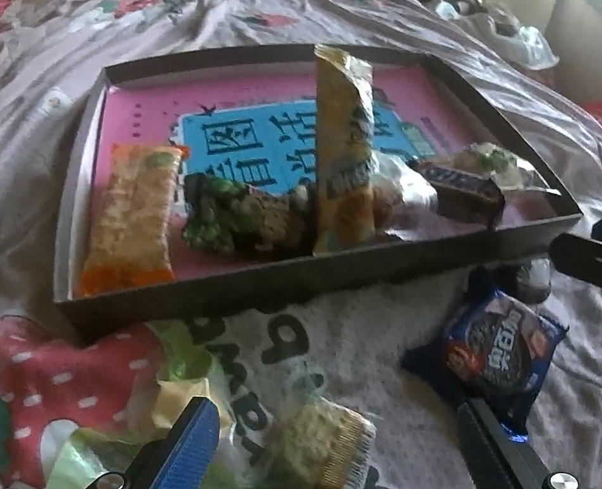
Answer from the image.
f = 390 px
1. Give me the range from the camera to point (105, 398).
Approx. 14 cm
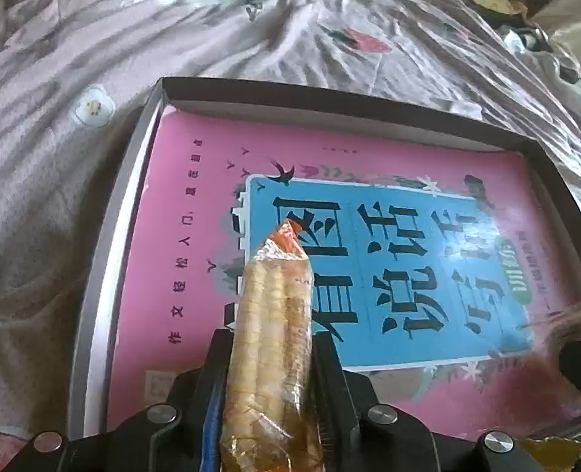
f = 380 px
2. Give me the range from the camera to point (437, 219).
Approx. 23 cm
